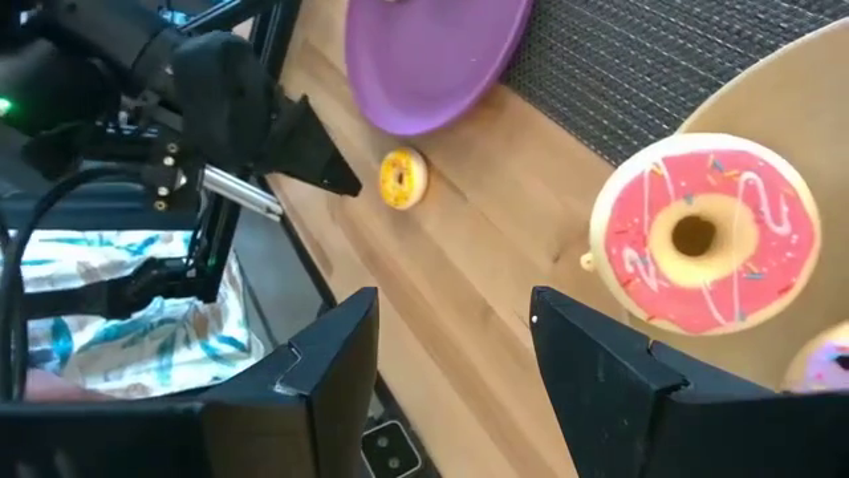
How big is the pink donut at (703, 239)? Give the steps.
Real span ≈ 7.9 cm
Opposite edges: (705, 134), (705, 333)
Span in the image = 333 - 134 = 199 px
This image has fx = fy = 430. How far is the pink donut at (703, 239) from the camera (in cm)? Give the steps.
Distance = focal length * real span / span in the image = 430 * 7.9 / 199 = 17.1 cm
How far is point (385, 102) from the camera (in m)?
0.363
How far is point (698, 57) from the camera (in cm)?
20.6
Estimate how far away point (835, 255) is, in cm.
17.2
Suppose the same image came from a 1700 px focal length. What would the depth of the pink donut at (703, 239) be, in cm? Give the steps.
Distance = focal length * real span / span in the image = 1700 * 7.9 / 199 = 67.5 cm
